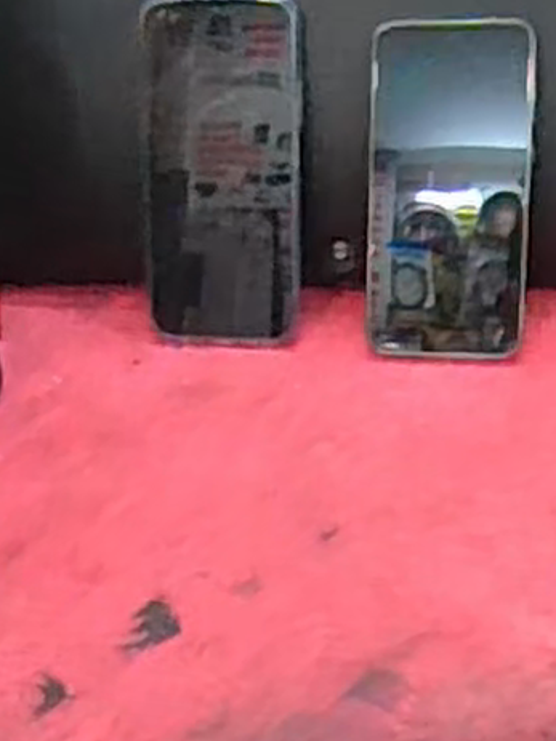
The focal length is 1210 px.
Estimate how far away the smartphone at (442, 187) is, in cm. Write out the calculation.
Edges: (455, 19), (446, 358)
Physical span parallel to the image plane ~ 16.4 cm
Span in pixels = sqrt((455 - 446)**2 + (358 - 19)**2) = 339 px
Depth = focal length * physical span / span in pixels = 1210 * 16.4 / 339 = 58.5 cm
